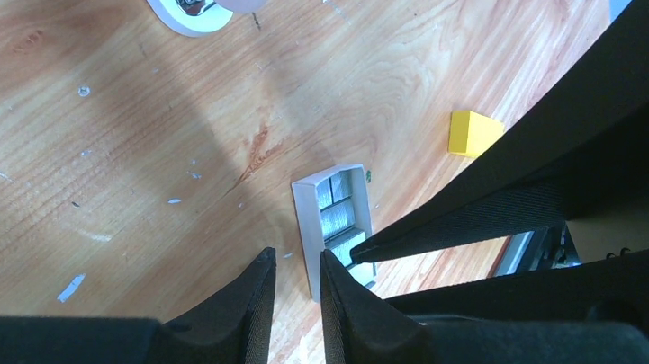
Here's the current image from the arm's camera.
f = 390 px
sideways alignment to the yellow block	4.3 inches to the right.
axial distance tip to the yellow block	4.2 inches.
